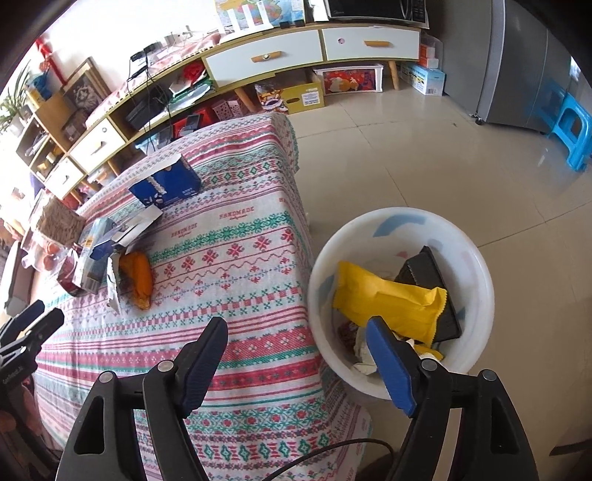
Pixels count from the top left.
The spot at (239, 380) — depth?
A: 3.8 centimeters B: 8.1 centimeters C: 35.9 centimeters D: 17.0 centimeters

D: 17.0 centimeters

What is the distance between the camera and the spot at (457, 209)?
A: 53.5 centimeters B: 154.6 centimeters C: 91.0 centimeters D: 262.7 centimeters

A: 53.5 centimeters

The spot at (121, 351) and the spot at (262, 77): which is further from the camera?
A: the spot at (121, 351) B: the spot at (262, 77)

B: the spot at (262, 77)

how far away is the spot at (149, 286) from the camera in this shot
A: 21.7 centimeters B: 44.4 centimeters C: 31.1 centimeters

A: 21.7 centimeters

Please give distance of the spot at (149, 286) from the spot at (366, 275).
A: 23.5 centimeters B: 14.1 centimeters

A: 23.5 centimeters

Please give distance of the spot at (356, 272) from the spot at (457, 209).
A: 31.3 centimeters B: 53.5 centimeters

B: 53.5 centimeters

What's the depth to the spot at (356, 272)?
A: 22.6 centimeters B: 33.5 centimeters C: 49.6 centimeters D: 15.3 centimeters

A: 22.6 centimeters

